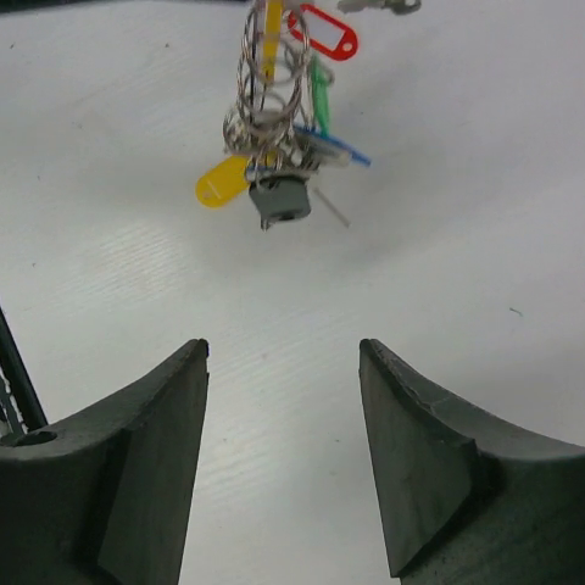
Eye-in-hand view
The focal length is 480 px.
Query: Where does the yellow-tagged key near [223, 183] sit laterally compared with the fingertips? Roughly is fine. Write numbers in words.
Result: left by four centimetres
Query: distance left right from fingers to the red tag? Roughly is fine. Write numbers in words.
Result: right by three centimetres
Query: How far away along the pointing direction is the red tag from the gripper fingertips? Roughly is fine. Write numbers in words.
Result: twenty-four centimetres
